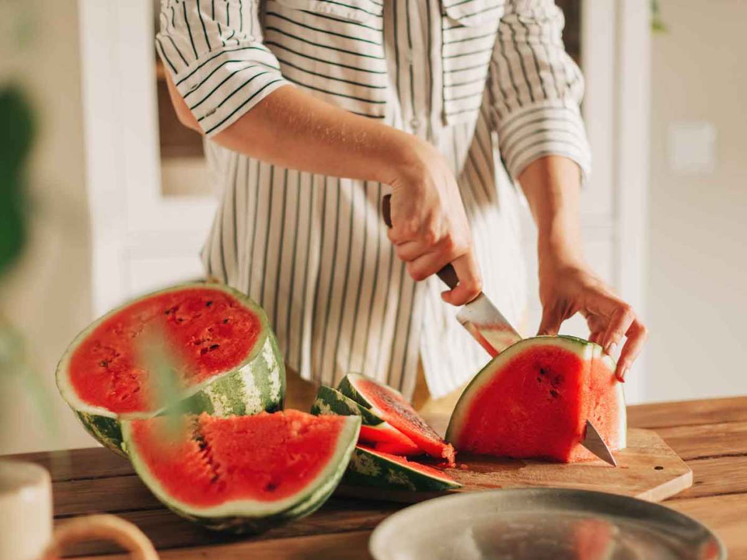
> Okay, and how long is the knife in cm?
Around 35.6 cm.
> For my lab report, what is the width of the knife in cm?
Around 3.5 cm.
